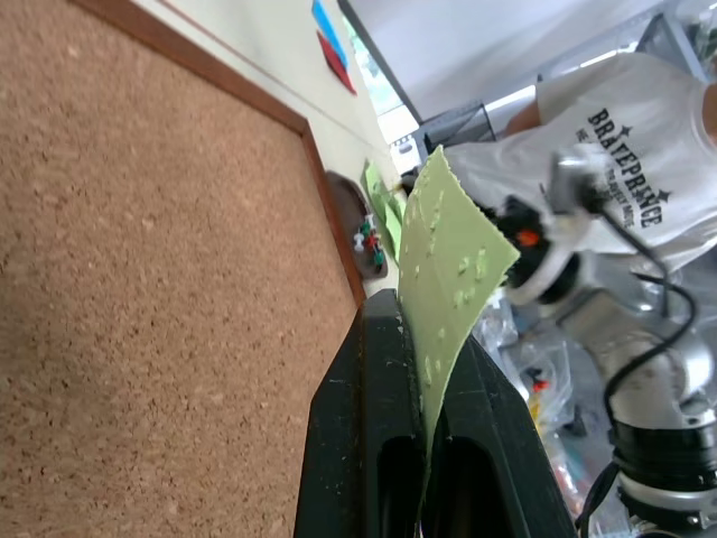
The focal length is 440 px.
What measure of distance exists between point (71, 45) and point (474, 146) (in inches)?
40.76

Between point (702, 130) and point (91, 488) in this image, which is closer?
point (91, 488)

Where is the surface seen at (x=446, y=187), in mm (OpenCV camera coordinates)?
(15, -14, 76)

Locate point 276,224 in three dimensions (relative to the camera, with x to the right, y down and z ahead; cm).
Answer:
(-4.3, -2.5, 23.3)

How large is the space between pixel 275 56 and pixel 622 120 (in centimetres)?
91.1

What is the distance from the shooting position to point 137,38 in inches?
7.01

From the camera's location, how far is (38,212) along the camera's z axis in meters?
0.116

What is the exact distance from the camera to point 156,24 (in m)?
0.189

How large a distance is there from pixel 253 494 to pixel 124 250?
0.093 metres

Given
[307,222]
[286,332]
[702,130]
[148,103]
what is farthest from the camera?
[702,130]

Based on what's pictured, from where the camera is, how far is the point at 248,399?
0.546 ft

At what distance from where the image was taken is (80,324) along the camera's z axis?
0.116 m

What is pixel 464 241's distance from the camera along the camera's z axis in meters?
0.067

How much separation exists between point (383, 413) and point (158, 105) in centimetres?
16.6

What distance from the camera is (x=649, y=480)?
303 millimetres

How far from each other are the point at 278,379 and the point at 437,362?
13.4 cm

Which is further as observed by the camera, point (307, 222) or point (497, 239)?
point (307, 222)

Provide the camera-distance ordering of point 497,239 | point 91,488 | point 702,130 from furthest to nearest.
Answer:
point 702,130
point 91,488
point 497,239

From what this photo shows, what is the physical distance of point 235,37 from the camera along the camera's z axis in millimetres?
280

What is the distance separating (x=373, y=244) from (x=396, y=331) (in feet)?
0.982

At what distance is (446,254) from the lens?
0.071 meters

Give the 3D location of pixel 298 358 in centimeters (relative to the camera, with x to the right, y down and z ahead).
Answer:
(-2.8, 4.1, 20.8)

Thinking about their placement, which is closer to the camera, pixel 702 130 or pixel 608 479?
pixel 608 479
